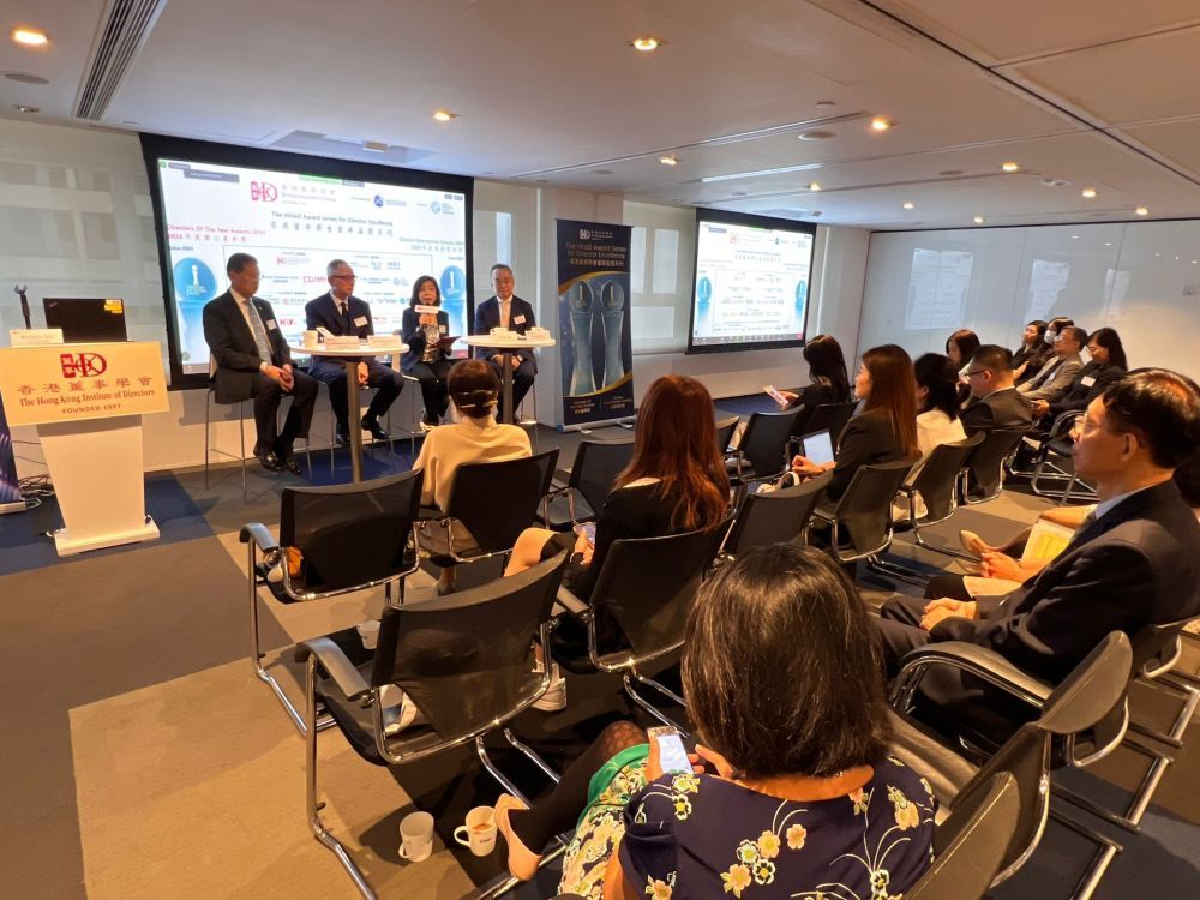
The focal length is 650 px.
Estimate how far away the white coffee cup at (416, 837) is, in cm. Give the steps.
Opposite edges: (416, 811), (416, 863)
True size: about 13.9 cm
Size in the image = 863 - 811 = 52 px
Distance from the camera = focal length * true size / size in the image = 650 * 13.9 / 52 = 173.8 cm
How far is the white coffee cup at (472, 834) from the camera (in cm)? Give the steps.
Opposite edges: (478, 806), (478, 857)
True size: about 13.3 cm
Size in the image = 857 - 806 = 51 px
Distance from the camera = focal length * true size / size in the image = 650 * 13.3 / 51 = 169.5 cm
